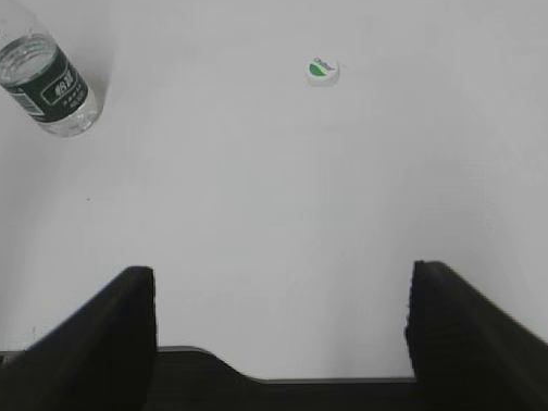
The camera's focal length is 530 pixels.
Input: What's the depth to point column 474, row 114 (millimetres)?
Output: Roughly 444 millimetres from the viewpoint.
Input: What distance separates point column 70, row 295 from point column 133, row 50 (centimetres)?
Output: Around 26.3 centimetres.
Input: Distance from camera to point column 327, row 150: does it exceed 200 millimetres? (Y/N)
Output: Y.
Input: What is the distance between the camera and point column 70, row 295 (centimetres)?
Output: Roughly 43.3 centimetres from the viewpoint.
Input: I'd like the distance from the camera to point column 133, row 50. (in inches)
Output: Around 21.9 inches.
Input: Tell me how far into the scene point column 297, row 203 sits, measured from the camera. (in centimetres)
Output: I'd say 43.4 centimetres.
